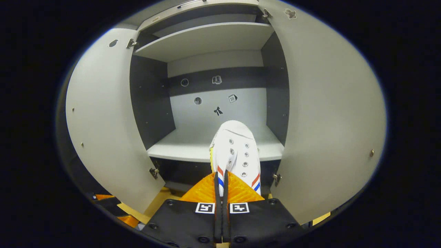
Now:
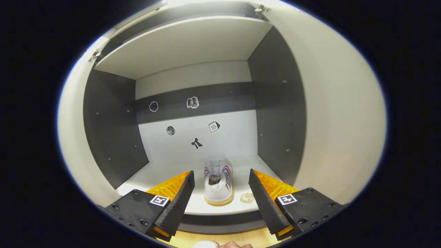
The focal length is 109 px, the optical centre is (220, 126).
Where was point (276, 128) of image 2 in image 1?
[277, 100]
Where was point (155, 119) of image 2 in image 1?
[185, 92]
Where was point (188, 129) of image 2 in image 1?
[212, 100]
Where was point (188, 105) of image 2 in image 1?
[213, 81]
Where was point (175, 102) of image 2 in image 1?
[201, 80]
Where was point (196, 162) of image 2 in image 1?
[217, 126]
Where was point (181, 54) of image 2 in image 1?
[207, 44]
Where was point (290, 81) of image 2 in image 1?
[283, 68]
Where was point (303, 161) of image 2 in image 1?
[289, 119]
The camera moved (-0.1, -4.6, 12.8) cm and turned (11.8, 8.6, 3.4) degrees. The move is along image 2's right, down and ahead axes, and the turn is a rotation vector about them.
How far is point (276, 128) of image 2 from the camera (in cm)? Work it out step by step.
In image 1: (277, 100)
Lens distortion: too large to triangulate
Estimated depth ≈ 25.9 cm
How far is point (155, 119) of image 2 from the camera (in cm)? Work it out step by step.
In image 1: (185, 92)
Lens distortion: too large to triangulate
Estimated depth ≈ 38.6 cm
